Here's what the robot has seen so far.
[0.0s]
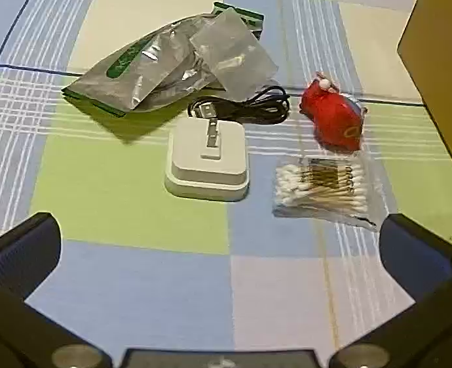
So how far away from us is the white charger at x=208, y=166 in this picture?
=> 36.0 centimetres
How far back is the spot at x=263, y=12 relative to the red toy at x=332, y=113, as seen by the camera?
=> 12.8 centimetres
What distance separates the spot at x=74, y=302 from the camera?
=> 30.9 centimetres
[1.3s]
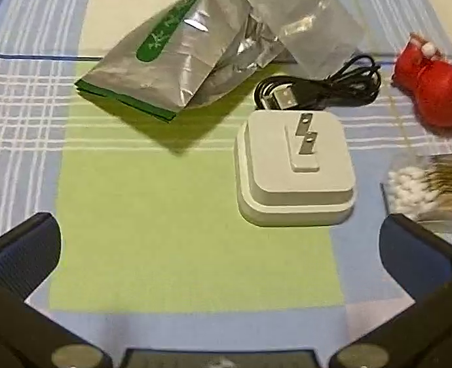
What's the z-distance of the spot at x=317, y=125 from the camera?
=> 26.9 centimetres
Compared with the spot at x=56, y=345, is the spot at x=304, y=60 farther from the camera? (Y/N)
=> Y
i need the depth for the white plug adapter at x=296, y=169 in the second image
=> 25.2 centimetres
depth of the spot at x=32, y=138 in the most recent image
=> 27.7 centimetres
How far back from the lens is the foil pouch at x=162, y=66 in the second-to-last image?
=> 40.4 centimetres
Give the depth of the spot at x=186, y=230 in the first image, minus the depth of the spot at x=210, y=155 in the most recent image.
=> 7.1 centimetres
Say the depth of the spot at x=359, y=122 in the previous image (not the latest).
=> 40.6 centimetres
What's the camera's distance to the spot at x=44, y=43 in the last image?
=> 31.4 centimetres
